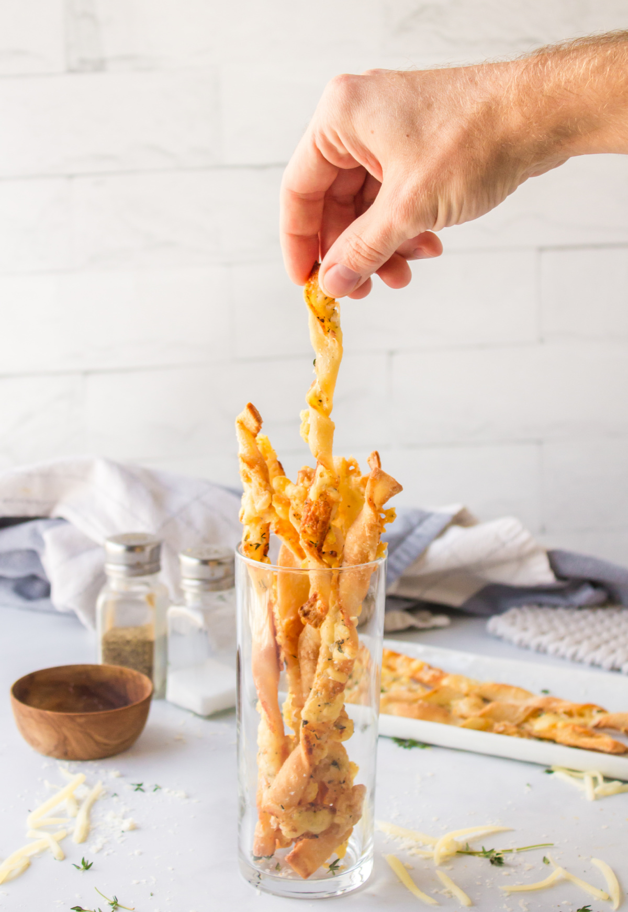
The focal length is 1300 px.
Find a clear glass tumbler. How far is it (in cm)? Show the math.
Location: (306, 725)
Edge pixels: (304, 897), (310, 572)
Apparent span = sqrt((310 - 304)^2 + (897 - 572)^2) = 325 px
Physical span: about 14.1 cm
Distance from the camera = focal length * physical span / apparent span = 1300 * 14.1 / 325 = 56.4 cm
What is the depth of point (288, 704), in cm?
56.5
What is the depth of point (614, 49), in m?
0.587
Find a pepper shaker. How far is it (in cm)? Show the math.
Location: (134, 607)
Edge pixels: (129, 532), (154, 695)
Apparent span = sqrt((154 - 129)^2 + (695 - 532)^2) = 165 px
Physical span: about 9.8 cm
Distance from the camera = focal length * physical span / apparent span = 1300 * 9.8 / 165 = 77.2 cm
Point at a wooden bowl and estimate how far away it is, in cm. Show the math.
Location: (82, 709)
Edge pixels: (13, 712), (149, 705)
Apparent span = sqrt((149 - 13)^2 + (712 - 705)^2) = 136 px
Physical span: about 7.2 cm
Distance from the camera = focal length * physical span / apparent span = 1300 * 7.2 / 136 = 68.8 cm
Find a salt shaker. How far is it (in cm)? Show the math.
Location: (203, 633)
Edge pixels: (199, 715), (208, 545)
Apparent span = sqrt((208 - 199)^2 + (715 - 545)^2) = 170 px
Physical span: about 10.0 cm
Distance from the camera = focal length * physical span / apparent span = 1300 * 10.0 / 170 = 76.5 cm
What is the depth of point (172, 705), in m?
0.765
